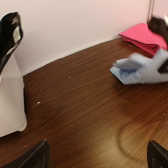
Which direction and how far sideways to align the fingertips with the tub at (3, 105)?
19.0 cm left
Distance from the jaw tips to the tub at (3, 105) along the approach axis?
8.7 cm
